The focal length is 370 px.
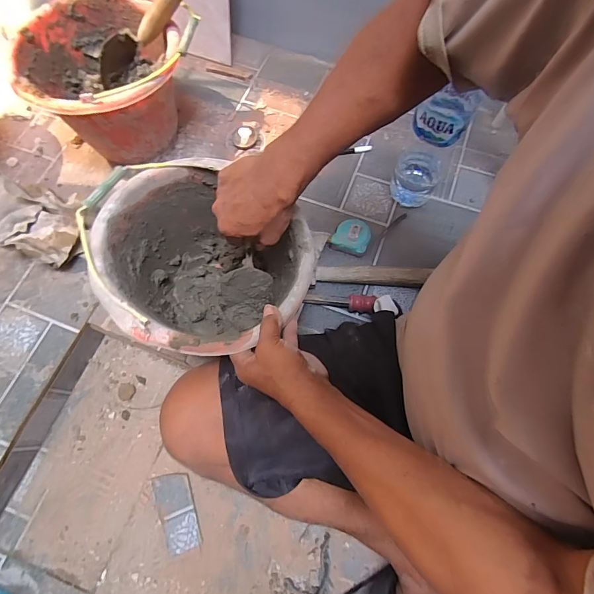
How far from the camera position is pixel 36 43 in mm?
674

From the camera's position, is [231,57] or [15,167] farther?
[231,57]

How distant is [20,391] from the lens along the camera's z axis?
0.622m

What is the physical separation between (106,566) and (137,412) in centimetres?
24.1

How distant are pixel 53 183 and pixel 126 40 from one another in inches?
12.45

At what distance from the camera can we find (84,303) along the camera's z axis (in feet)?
2.219

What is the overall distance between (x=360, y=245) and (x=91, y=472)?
625 millimetres

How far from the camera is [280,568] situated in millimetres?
606

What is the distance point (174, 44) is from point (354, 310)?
55.3 centimetres

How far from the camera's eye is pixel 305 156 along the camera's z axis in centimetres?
39.9

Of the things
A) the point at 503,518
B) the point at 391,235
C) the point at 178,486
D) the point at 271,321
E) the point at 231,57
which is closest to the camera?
the point at 503,518

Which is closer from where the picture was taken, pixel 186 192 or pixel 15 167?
pixel 186 192

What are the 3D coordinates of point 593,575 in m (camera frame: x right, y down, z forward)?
(0.173, 0.163, 0.219)

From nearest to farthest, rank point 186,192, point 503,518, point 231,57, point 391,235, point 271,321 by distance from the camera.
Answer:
point 503,518
point 271,321
point 186,192
point 391,235
point 231,57

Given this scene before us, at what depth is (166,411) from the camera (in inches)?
19.91

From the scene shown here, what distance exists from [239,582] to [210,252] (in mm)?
552

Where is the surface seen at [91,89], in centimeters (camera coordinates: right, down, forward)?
(-41.1, -41.5, 74.7)

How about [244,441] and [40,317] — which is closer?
[244,441]

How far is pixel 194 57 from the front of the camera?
2.885 feet

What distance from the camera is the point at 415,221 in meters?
0.744

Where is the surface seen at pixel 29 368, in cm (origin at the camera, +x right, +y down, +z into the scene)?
(-45.5, 12.1, 63.5)

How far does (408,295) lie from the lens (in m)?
0.686

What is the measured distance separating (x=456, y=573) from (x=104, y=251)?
0.508 m
